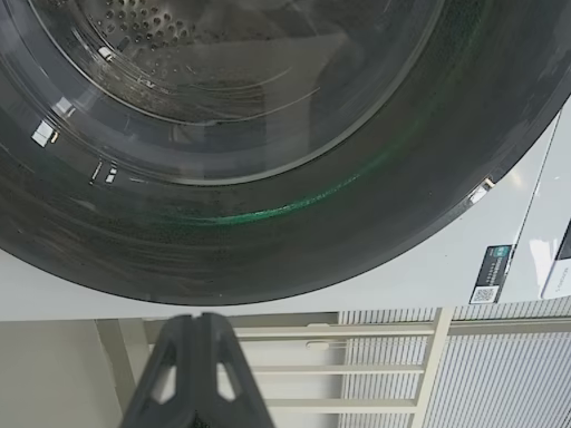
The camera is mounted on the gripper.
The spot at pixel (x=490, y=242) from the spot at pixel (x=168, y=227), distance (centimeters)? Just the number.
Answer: 25.8
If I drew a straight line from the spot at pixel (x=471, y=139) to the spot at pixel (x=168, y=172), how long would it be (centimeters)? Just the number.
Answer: 20.7
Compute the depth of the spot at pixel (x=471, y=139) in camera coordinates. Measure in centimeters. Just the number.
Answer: 35.5
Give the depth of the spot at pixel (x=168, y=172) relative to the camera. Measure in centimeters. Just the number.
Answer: 41.0
